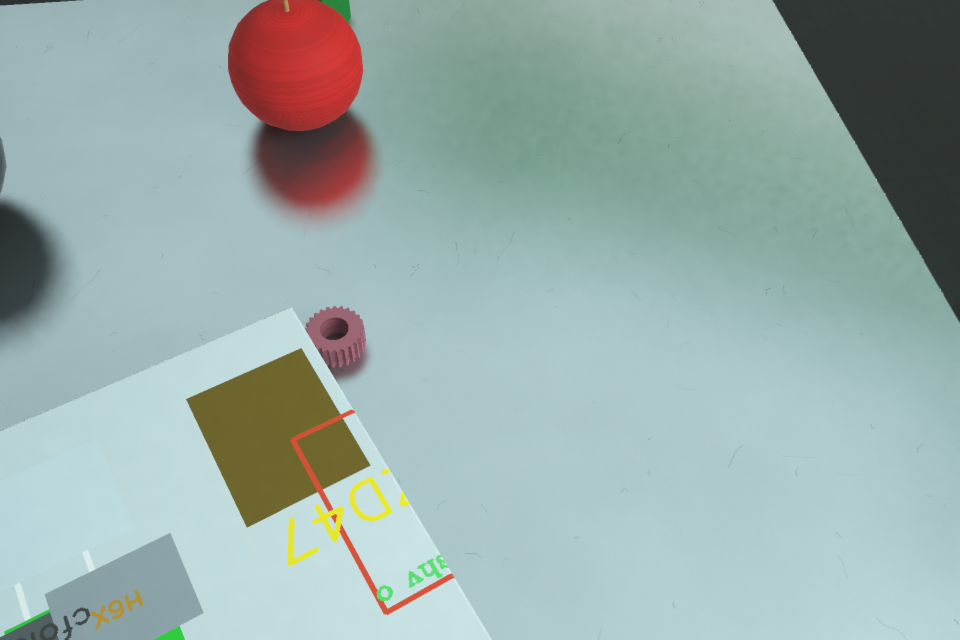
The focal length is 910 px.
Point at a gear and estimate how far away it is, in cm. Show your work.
Position in the image: (337, 324)
Opposite edges: (324, 310), (354, 360)
Size in the image = √((354 - 324)² + (360 - 310)²) = 58 px
Physical size ≈ 2.5 cm
Depth = focal length · physical size / size in the image = 910 · 2.5 / 58 = 39.2 cm
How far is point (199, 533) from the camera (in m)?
0.265
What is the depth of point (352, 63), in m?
0.434
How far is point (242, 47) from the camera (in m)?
0.422
